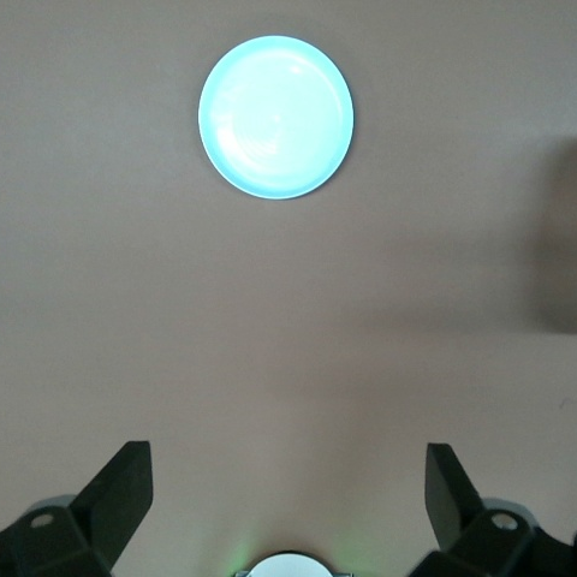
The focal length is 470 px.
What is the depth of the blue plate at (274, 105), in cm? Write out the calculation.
Real size ≈ 18.5 cm
Edge pixels: (275, 36), (275, 198)
Size in the image = 198 − 36 = 162 px
Depth = focal length × real size / size in the image = 470 × 18.5 / 162 = 53.7 cm
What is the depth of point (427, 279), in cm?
61.5
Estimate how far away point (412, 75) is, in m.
0.557
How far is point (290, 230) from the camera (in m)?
0.602
